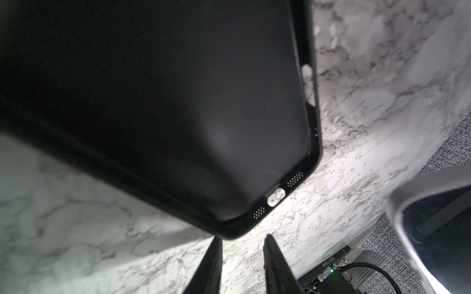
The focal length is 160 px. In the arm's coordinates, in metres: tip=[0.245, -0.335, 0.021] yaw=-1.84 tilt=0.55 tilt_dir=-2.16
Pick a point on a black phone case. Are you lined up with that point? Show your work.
Black phone case: at (178, 114)
Spot straight below the gripper: (234, 234)
Gap right in the picture ≈ -0.015 m
Gap up in the picture ≈ 0.074 m
Picture right, in the arm's axes = (cos(yaw), sin(yaw)) = (cos(-1.84), sin(-1.84)) = (-0.266, -0.964)
Picture up, in the arm's axes = (-sin(yaw), cos(yaw)) = (0.964, -0.266)
Move = gap right × picture right + gap up × picture up = -0.015 × (-0.266, -0.964) + 0.074 × (0.964, -0.266) = (0.075, -0.005) m
New position = tip + move = (0.245, -0.335) + (0.075, -0.005) = (0.320, -0.340) m
Length of the move = √(0.075² + (-0.005)²) = 0.075 m
Lined up (within 0.02 m)? 0.075 ≥ 0.02, so no
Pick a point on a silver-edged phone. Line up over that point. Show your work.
Silver-edged phone: at (206, 113)
Spot straight below the gripper: (234, 234)
Gap right in the picture ≈ -0.006 m
Gap up in the picture ≈ 0.072 m
Picture right, in the arm's axes = (cos(yaw), sin(yaw)) = (cos(-1.84), sin(-1.84)) = (-0.266, -0.964)
Picture up, in the arm's axes = (-sin(yaw), cos(yaw)) = (0.964, -0.266)
Move = gap right × picture right + gap up × picture up = -0.006 × (-0.266, -0.964) + 0.072 × (0.964, -0.266) = (0.071, -0.013) m
New position = tip + move = (0.245, -0.335) + (0.071, -0.013) = (0.316, -0.348) m
Length of the move = √(0.071² + (-0.013)²) = 0.072 m
Already lined up (within 0.02 m)? 0.072 ≥ 0.02, so no
